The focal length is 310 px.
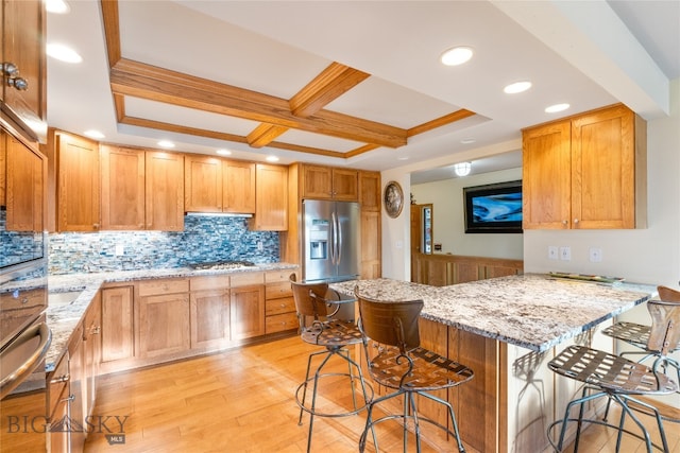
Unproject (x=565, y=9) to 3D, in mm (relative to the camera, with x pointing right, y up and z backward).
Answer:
(862, 831, -1184)

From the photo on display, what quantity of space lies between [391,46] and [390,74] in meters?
0.25

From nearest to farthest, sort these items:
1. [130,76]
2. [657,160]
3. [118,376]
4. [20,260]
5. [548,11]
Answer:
[20,260], [548,11], [130,76], [657,160], [118,376]

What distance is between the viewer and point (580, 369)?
152 centimetres

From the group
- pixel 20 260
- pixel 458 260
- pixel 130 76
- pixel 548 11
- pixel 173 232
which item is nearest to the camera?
pixel 20 260

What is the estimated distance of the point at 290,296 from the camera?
152 inches

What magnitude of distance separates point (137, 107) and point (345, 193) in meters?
2.56

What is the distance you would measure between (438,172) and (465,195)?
3.05ft

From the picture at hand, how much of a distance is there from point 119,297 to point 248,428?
1807 mm

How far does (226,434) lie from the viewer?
204cm

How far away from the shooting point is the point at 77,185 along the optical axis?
9.36 feet

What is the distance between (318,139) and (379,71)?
1.84 m

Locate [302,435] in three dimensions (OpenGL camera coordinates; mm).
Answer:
(-245, -1358, -2012)

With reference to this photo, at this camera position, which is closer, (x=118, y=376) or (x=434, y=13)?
(x=434, y=13)

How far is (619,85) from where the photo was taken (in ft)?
5.74

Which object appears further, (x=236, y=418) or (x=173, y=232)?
(x=173, y=232)

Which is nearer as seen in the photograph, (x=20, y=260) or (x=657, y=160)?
(x=20, y=260)

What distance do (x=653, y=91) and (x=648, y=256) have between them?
1176 millimetres

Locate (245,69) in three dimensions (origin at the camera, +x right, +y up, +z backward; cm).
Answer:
(-60, 101, -199)

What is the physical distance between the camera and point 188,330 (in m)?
3.26

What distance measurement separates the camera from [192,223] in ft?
12.3

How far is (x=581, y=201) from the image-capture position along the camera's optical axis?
2404 mm

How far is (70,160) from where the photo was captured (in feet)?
9.13
